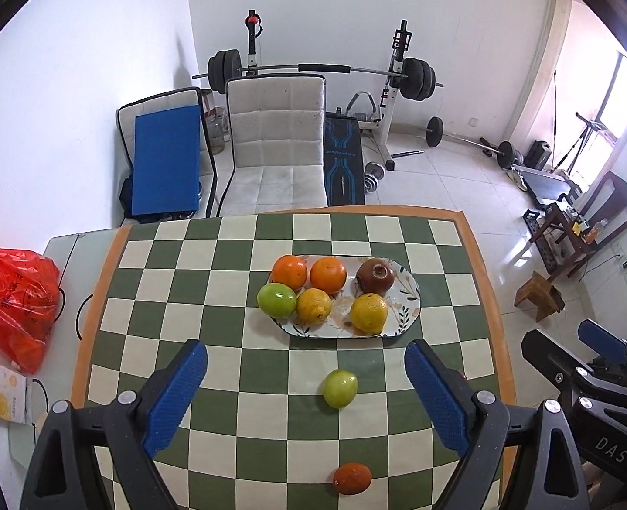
The additional distance from the camera to the spot at pixel (440, 182), beyond the spot at pixel (132, 205), is 99.7 centimeters.
The scene depth at the spot at pixel (246, 210) is 101.4 centimeters.
The spot at pixel (405, 92) and the spot at pixel (338, 404) differ in depth, and the closer of them is the spot at pixel (338, 404).
From the look of it, the spot at pixel (162, 216) is 96.9 centimeters from the camera.
